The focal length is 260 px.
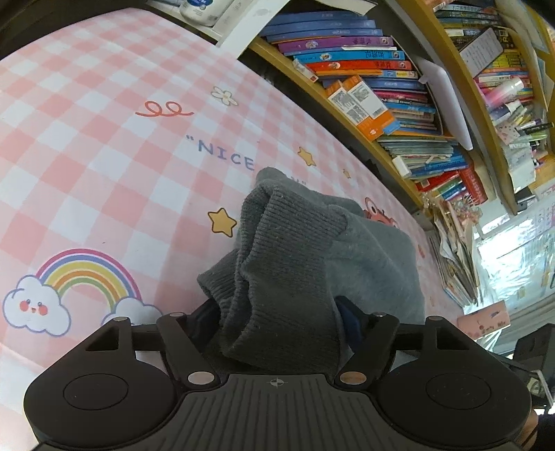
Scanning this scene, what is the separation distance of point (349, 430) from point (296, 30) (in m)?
0.554

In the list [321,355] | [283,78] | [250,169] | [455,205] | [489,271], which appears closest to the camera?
[321,355]

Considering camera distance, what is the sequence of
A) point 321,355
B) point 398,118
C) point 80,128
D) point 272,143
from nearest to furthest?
1. point 321,355
2. point 80,128
3. point 272,143
4. point 398,118

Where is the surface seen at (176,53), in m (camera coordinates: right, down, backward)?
(-0.135, -0.246, -0.259)

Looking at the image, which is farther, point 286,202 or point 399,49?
point 399,49

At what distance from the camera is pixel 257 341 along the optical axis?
4.29 inches

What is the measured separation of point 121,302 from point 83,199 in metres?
0.069

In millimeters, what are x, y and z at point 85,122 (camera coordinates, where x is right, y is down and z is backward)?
(-147, -89, -142)

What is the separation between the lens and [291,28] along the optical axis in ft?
1.230

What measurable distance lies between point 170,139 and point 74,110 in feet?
0.304

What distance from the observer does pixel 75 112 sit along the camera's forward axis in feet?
0.450

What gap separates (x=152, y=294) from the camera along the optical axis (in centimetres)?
13.6

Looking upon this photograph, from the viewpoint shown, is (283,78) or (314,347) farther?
(283,78)

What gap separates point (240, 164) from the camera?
24.3 centimetres

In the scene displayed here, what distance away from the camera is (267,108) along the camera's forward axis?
13.45 inches

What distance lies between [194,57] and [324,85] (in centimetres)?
29.2

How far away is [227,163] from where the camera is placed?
230 mm

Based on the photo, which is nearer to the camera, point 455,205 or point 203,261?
point 203,261

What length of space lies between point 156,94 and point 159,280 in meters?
0.186

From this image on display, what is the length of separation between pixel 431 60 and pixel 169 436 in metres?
0.698

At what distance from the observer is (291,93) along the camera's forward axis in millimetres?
467

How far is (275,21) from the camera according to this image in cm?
36.3

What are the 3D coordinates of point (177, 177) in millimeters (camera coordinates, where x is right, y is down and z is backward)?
(-78, -48, -185)
